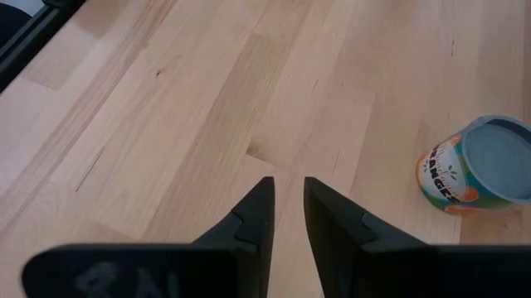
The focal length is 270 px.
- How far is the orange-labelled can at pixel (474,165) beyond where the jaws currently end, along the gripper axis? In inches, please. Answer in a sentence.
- Along where the gripper points, the separation between its tips and the orange-labelled can at pixel (474,165) is 2.9 inches.
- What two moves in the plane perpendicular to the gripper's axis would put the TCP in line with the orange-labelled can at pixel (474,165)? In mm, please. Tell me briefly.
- You'd move 135 millimetres right and 20 millimetres down.
